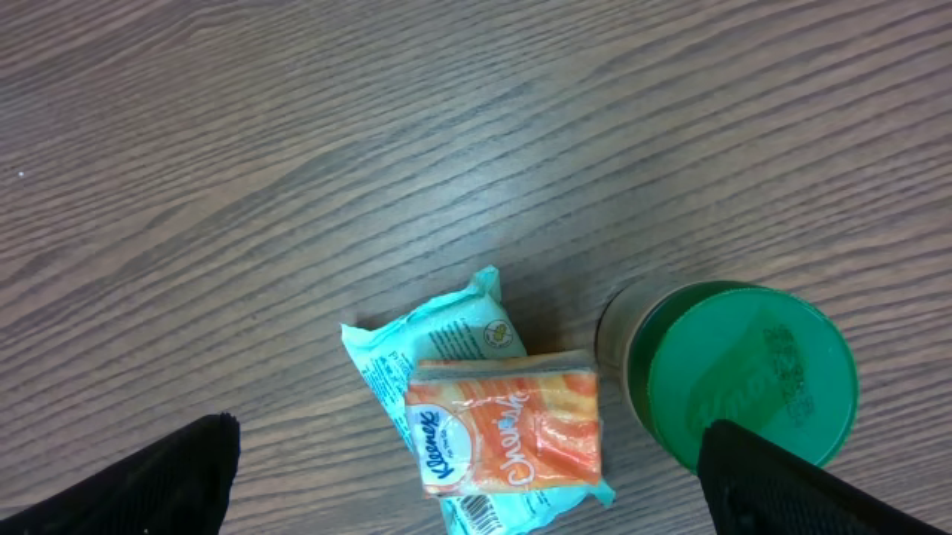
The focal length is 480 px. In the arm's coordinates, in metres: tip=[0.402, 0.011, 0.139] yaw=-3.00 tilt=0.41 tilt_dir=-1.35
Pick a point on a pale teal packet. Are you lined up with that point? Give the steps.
Pale teal packet: at (457, 327)
Where the gripper would land: (482, 339)
Gap right in the picture ≈ -0.010 m
Gap up in the picture ≈ 0.006 m
Picture right, in the arm's axes = (cos(yaw), sin(yaw)) = (cos(-3.00), sin(-3.00)) = (-0.990, -0.141)
Picture up, in the arm's axes = (-sin(yaw), cos(yaw)) = (0.141, -0.990)
Move = gap right × picture right + gap up × picture up = -0.010 × (-0.990, -0.141) + 0.006 × (0.141, -0.990) = (0.011, -0.005) m
Goal = tip + move = (0.402, 0.011) + (0.011, -0.005) = (0.413, 0.006) m
Distance to move = √(0.011² + (-0.005)²) = 0.012 m
Lined up (within 0.02 m)? 0.012 < 0.02, so yes
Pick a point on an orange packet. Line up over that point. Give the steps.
Orange packet: at (500, 413)
Where the gripper would land: (482, 339)
Gap right in the picture ≈ 0.008 m
Gap up in the picture ≈ -0.025 m
Picture right, in the arm's axes = (cos(yaw), sin(yaw)) = (cos(-3.00), sin(-3.00)) = (-0.990, -0.141)
Picture up, in the arm's axes = (-sin(yaw), cos(yaw)) = (0.141, -0.990)
Move = gap right × picture right + gap up × picture up = 0.008 × (-0.990, -0.141) + (-0.025) × (0.141, -0.990) = (-0.011, 0.024) m
Goal = tip + move = (0.402, 0.011) + (-0.011, 0.024) = (0.391, 0.035) m
Distance to move = √((-0.011)² + 0.024²) = 0.026 m
Lined up before the move (within 0.02 m)? 0.026 ≥ 0.02, so no
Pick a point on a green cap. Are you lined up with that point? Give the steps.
Green cap: at (751, 364)
Where the gripper would land: (482, 339)
Gap right in the picture ≈ 0.087 m
Gap up in the picture ≈ 0.002 m
Picture right, in the arm's axes = (cos(yaw), sin(yaw)) = (cos(-3.00), sin(-3.00)) = (-0.990, -0.141)
Picture up, in the arm's axes = (-sin(yaw), cos(yaw)) = (0.141, -0.990)
Move = gap right × picture right + gap up × picture up = 0.087 × (-0.990, -0.141) + 0.002 × (0.141, -0.990) = (-0.086, -0.014) m
Goal = tip + move = (0.402, 0.011) + (-0.086, -0.014) = (0.316, -0.003) m
Distance to move = √((-0.086)² + (-0.014)²) = 0.087 m
Lined up (within 0.02 m)? 0.087 ≥ 0.02, so no
